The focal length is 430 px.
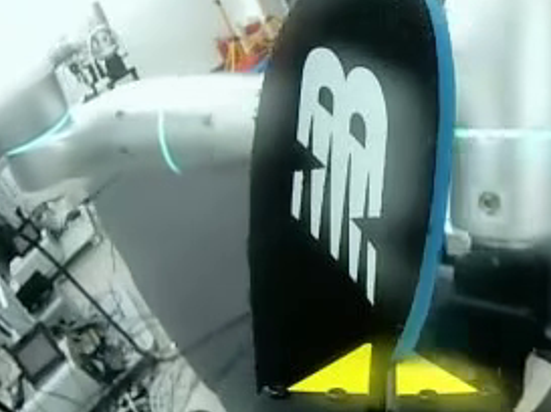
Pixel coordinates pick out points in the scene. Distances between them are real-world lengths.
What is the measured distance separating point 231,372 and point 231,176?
62.5 cm

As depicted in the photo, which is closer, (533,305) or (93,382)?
(533,305)

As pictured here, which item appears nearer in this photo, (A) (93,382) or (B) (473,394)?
(B) (473,394)

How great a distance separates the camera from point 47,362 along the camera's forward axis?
167.5 cm

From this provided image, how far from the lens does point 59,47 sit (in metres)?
1.372

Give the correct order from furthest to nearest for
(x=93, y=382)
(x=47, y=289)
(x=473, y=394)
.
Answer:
(x=47, y=289) > (x=93, y=382) > (x=473, y=394)

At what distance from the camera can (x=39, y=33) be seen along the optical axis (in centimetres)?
362.7

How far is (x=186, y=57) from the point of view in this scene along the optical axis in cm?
471.0

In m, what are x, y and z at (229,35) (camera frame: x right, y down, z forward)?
(-0.640, -2.014, 4.861)

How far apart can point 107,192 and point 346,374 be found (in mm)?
1655

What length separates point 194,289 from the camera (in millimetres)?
886

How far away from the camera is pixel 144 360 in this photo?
1.852 m

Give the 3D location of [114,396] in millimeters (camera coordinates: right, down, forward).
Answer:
(-815, 877, 1785)

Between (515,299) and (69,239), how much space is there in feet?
11.644

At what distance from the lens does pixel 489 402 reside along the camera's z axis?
7.7 centimetres

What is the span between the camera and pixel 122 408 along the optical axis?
1720 mm

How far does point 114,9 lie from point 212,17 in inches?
48.07

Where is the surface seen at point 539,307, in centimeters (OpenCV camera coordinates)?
(19.4, 8.1, 27.0)

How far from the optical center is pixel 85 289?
2.681 m

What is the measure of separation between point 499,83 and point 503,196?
7.4cm

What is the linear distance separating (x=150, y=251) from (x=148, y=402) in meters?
1.009

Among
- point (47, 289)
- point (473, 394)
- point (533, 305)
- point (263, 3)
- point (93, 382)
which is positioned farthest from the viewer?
point (263, 3)
